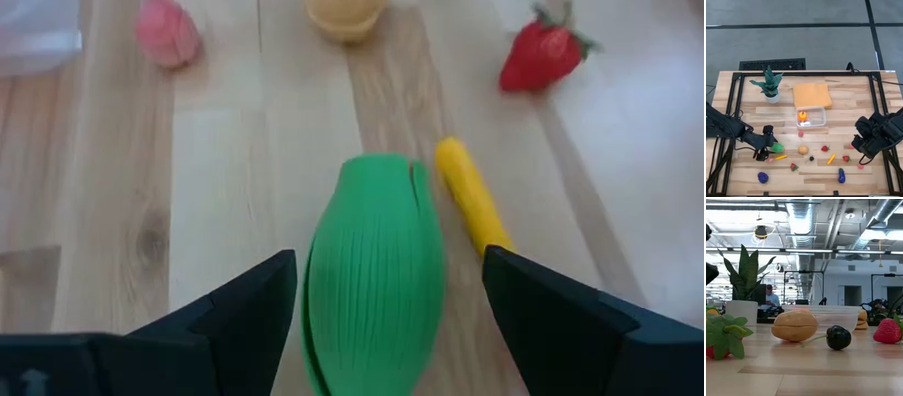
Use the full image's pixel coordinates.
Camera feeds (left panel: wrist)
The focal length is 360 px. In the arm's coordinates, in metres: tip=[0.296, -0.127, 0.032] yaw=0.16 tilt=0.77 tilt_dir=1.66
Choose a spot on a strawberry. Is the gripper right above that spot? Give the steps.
Strawberry: pixel (538, 57)
Where the gripper would land: (388, 264)
Gap right in the picture ≈ 0.076 m
Gap up in the picture ≈ 0.100 m
Picture right, in the arm's axes = (cos(yaw), sin(yaw)) = (cos(0.16), sin(0.16)) = (0.987, 0.159)
Picture up, in the arm's axes = (-sin(yaw), cos(yaw)) = (-0.159, 0.987)
Move = gap right × picture right + gap up × picture up = 0.076 × (0.987, 0.159) + 0.100 × (-0.159, 0.987) = (0.059, 0.111) m
New position = tip + move = (0.296, -0.127) + (0.059, 0.111) = (0.355, -0.016) m
Distance to move = √(0.059² + 0.111²) = 0.126 m
Lined up (within 0.02 m)? 0.126 ≥ 0.02, so no
